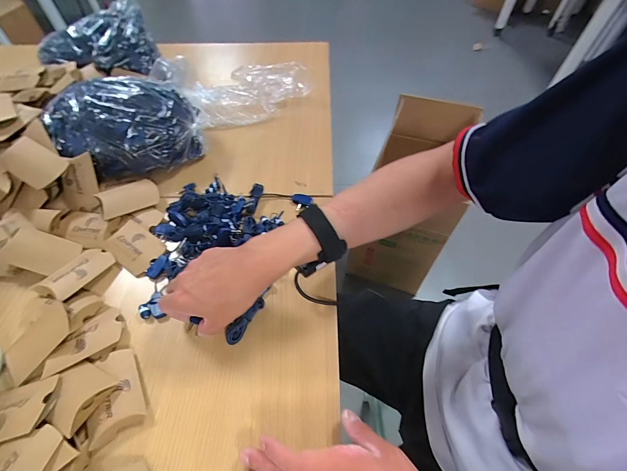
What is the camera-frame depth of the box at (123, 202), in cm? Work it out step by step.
Opposite edges: (101, 206), (158, 188)
Actual span parallel to the image plane: about 9.4 cm
Apparent span = sqrt((158 - 101)^2 + (206 - 188)^2) = 60 px
Focal length: about 300 px
Distance from the camera = focal length * actual span / apparent span = 300 * 9.4 / 60 = 47.0 cm
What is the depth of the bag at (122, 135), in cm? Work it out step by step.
Opposite edges: (45, 128), (199, 128)
Actual span parallel to the image plane: about 26.0 cm
Apparent span = 199 - 45 = 154 px
Distance from the camera = focal length * actual span / apparent span = 300 * 26.0 / 154 = 50.6 cm
